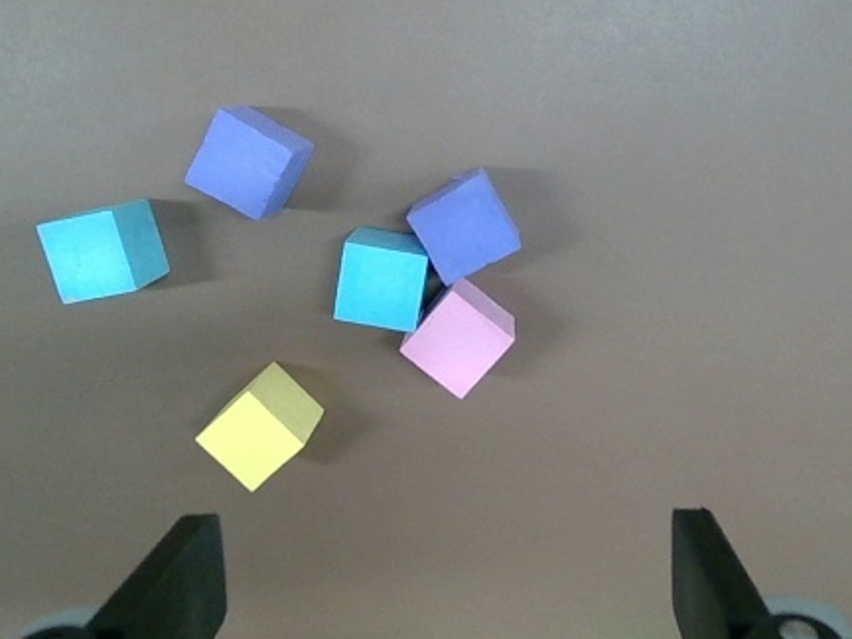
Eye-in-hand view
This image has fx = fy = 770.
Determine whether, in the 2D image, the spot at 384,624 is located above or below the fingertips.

below

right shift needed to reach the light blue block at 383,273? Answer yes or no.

no

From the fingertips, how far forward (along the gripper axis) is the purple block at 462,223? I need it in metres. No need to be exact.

~0.38 m

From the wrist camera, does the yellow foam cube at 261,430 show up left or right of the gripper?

left

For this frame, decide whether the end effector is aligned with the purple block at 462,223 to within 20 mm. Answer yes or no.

no

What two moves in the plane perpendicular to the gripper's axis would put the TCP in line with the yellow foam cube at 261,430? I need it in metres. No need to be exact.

0.16 m to the left / 0.12 m down

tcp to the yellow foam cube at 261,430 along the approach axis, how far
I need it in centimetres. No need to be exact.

~39 cm

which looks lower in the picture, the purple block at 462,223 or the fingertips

the fingertips

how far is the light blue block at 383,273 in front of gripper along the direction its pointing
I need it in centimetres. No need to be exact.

~39 cm

